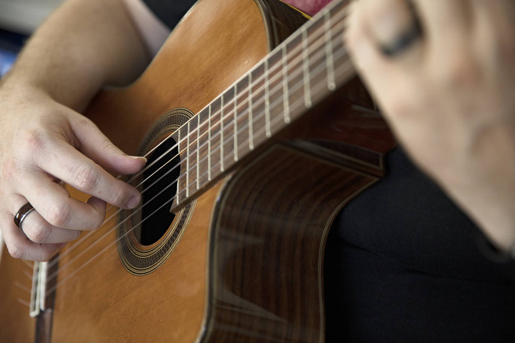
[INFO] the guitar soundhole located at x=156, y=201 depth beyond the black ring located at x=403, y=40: 177 mm.
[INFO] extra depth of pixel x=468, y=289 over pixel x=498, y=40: 126 mm.
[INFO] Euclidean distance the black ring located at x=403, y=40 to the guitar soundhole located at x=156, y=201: 240 mm.
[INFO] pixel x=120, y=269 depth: 431 mm.
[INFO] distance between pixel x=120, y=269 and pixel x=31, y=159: 107 mm.
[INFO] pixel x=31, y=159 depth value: 432 mm.
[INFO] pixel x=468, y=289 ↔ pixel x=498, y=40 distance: 186 mm.
